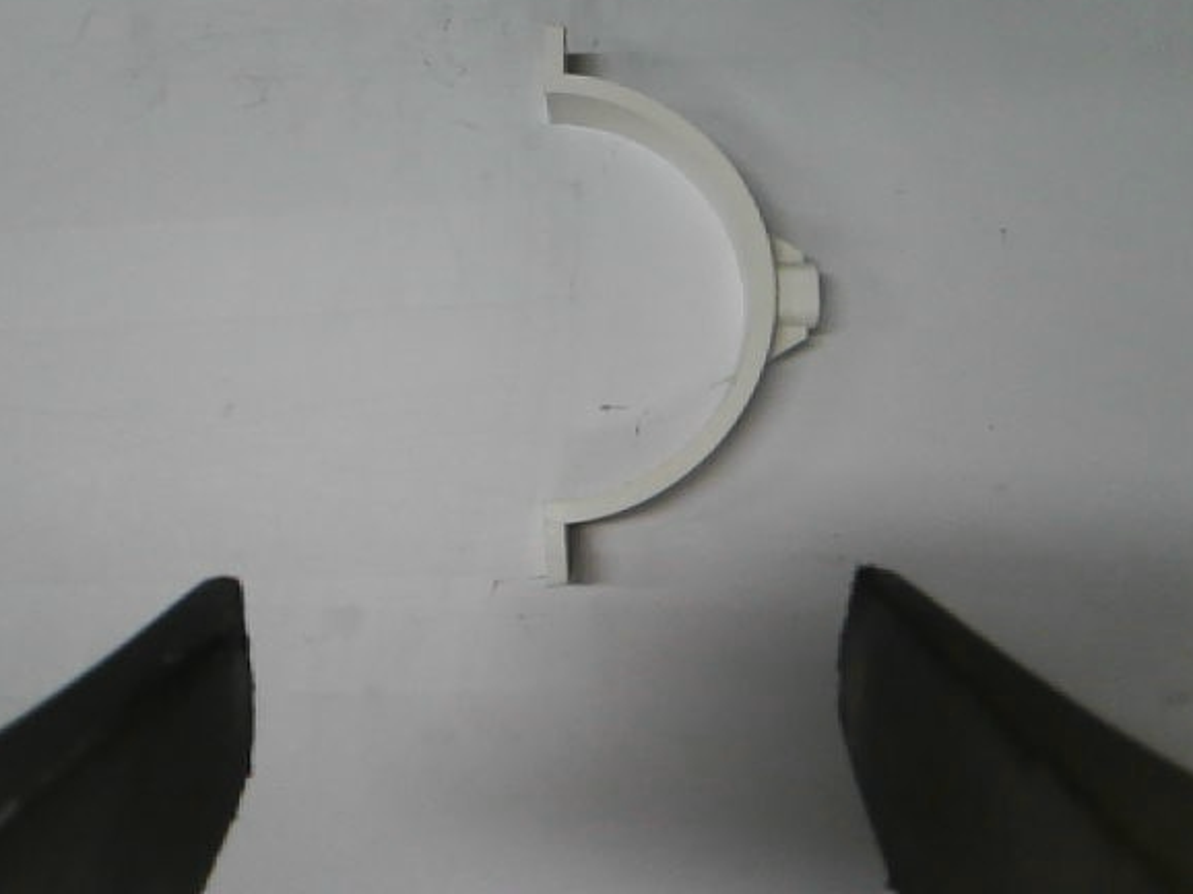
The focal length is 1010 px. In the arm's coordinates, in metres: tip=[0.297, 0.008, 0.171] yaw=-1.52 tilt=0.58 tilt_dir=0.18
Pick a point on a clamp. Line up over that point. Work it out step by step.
Clamp: pixel (758, 275)
Going straight down, the gripper lands at: (623, 618)
Offset right in the image ~ 0.041 m
Offset up in the image ~ 0.090 m
Image right, in the arm's axes = (cos(yaw), sin(yaw)) = (cos(-1.52), sin(-1.52)) = (0.051, -0.999)
Image up, in the arm's axes = (-sin(yaw), cos(yaw)) = (0.999, 0.051)
Move = offset right * image right + offset up * image up = 0.041 * (0.051, -0.999) + 0.090 * (0.999, 0.051) = (0.092, -0.036) m
Goal = tip + move = (0.297, 0.008) + (0.092, -0.036) = (0.389, -0.028) m
Distance to move = sqrt(0.092**2 + (-0.036)**2) = 0.099 m
Lined up already (within 0.02 m)? 0.099 >= 0.02, so no
